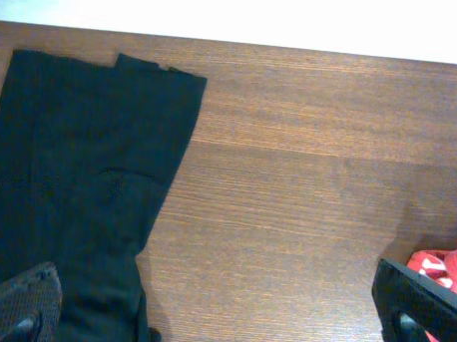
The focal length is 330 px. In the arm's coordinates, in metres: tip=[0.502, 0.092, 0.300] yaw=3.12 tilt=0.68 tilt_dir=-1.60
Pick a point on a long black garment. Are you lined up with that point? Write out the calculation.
Long black garment: at (95, 122)
Going straight down, the gripper lands at: (216, 247)
Offset right in the image ≈ -0.158 m
Offset up in the image ≈ 0.156 m
Image right, in the arm's axes = (cos(yaw), sin(yaw)) = (cos(3.12), sin(3.12)) = (-1.000, 0.022)
Image up, in the arm's axes = (-sin(yaw), cos(yaw)) = (-0.022, -1.000)
Move = offset right · image right + offset up · image up = -0.158 · (-1.000, 0.022) + 0.156 · (-0.022, -1.000) = (0.155, -0.159) m
Target = tip + move = (0.502, 0.092) + (0.155, -0.159) = (0.657, -0.067) m
Length of the move = √(0.155² + (-0.159)²) = 0.222 m
Lined up (within 0.02 m)? 0.222 ≥ 0.02, so no
